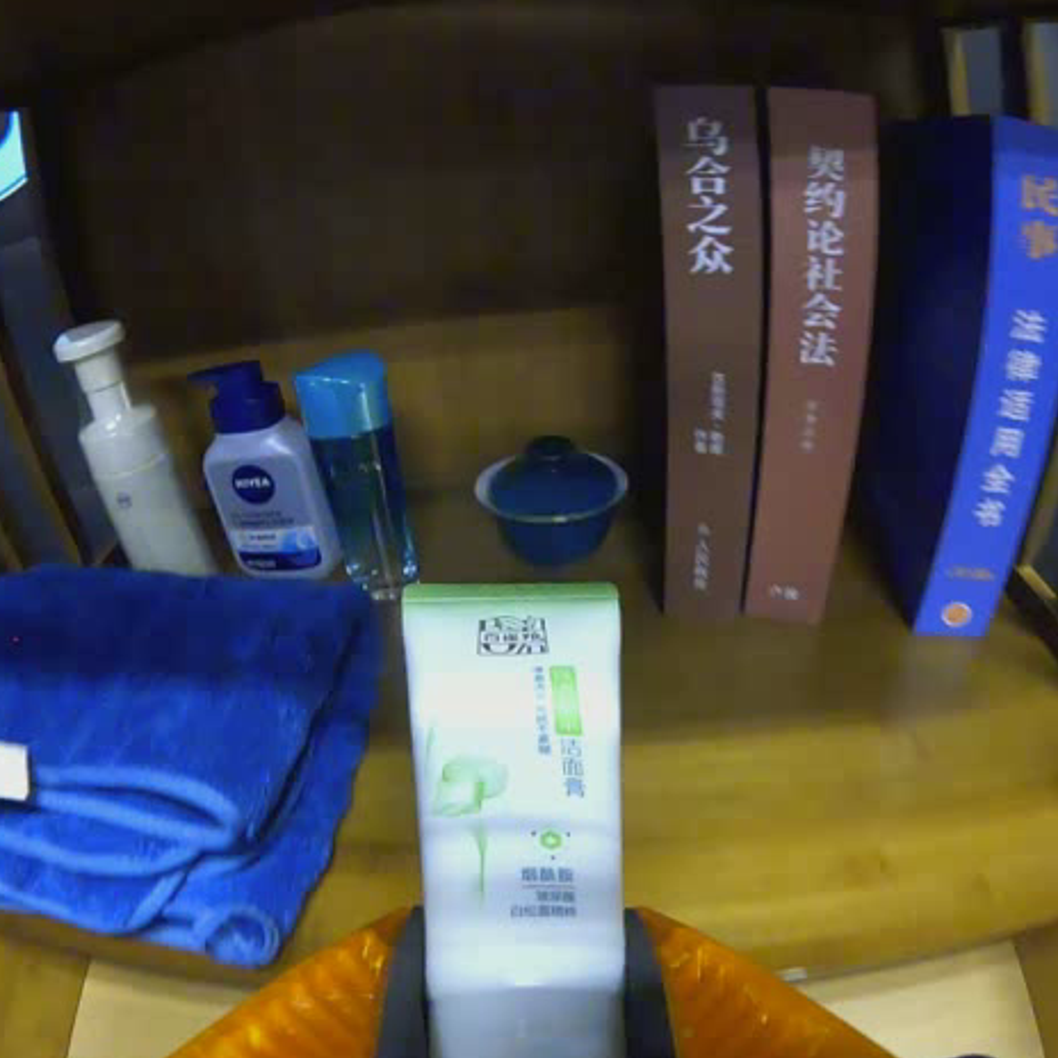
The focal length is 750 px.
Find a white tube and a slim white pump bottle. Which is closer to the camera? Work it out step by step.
White tube: pixel (509, 646), depth ≈ 12.6 cm
Slim white pump bottle: pixel (124, 448), depth ≈ 32.0 cm
Comparison: 12.6 < 32.0
Closer: white tube
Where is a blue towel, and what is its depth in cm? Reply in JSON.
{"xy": [176, 687], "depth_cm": 24.5}
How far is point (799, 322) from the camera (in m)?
0.254
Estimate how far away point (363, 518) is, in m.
0.345
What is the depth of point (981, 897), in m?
0.209
